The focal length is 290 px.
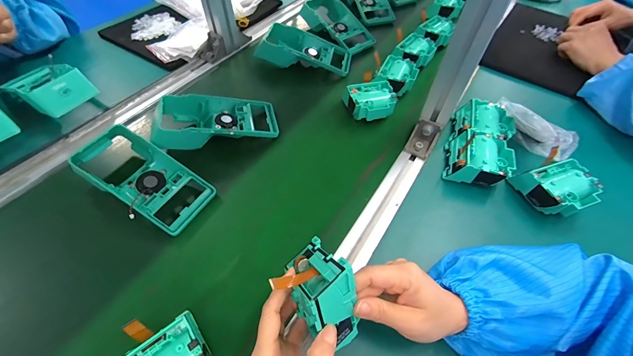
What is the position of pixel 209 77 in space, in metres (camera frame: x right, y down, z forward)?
(-0.212, -0.200, 0.569)

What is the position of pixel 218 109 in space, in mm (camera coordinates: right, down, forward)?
(-161, -113, 468)

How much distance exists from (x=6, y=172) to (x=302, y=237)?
0.436 meters

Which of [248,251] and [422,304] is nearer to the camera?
[422,304]

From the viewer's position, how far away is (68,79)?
449 mm

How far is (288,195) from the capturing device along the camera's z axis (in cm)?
40.7

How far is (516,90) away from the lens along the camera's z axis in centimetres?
54.3

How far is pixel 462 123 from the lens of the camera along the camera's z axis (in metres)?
0.447

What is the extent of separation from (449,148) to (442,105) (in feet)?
0.222

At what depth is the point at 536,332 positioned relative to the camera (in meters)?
0.242

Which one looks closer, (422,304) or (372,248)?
(422,304)

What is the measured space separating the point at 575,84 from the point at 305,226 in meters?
0.572

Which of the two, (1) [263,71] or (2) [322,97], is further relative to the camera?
(1) [263,71]

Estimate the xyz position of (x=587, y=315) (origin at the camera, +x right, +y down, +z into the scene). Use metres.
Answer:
(0.234, 0.119, 0.247)

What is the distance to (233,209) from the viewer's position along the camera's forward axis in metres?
0.395

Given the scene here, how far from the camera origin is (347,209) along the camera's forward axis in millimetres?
384

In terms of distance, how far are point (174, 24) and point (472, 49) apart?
615 millimetres

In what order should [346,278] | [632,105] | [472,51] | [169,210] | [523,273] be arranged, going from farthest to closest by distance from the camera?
[632,105] → [169,210] → [472,51] → [523,273] → [346,278]

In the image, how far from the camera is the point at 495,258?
0.275 m

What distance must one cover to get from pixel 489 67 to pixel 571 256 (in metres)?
0.433

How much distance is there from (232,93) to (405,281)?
0.466 metres

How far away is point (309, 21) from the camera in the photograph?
25.77 inches

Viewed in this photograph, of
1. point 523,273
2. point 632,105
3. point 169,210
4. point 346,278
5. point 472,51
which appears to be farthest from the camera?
point 632,105
